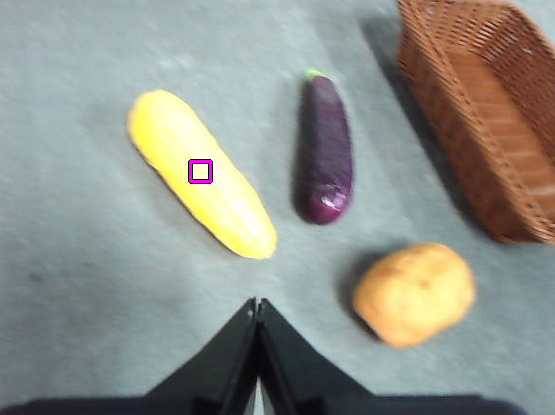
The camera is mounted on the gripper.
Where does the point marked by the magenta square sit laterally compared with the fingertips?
Something like 1.4 in left.
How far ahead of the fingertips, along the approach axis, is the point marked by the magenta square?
Around 6.1 in to go.
